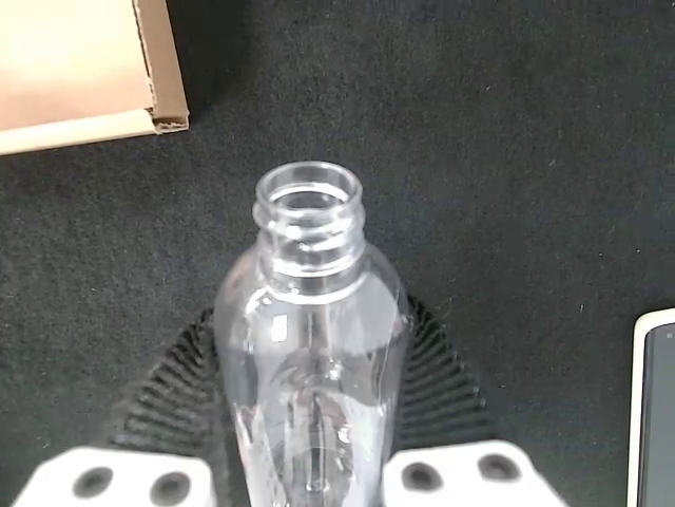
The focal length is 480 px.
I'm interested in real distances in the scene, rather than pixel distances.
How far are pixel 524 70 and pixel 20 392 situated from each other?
26.9 cm

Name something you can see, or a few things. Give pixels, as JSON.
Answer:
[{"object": "uncapped bottle", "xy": [309, 222]}]

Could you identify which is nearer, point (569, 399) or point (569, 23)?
point (569, 23)

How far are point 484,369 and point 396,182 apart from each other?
0.343 feet

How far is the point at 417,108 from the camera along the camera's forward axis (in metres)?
0.200

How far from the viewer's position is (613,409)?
0.248 m

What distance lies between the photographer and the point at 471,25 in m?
0.193

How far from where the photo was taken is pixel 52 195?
0.662 ft

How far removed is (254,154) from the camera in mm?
202

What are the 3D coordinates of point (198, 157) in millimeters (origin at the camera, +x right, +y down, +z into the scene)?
(-56, -38, 201)

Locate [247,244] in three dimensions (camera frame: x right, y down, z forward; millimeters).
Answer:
(-38, -2, 212)

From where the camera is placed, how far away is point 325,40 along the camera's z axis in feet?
0.627

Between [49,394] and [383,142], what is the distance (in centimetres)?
19.5

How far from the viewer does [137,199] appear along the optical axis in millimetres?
204

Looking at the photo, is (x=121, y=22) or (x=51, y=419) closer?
(x=121, y=22)

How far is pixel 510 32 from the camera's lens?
0.639 ft

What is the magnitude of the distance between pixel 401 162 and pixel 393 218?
0.081ft
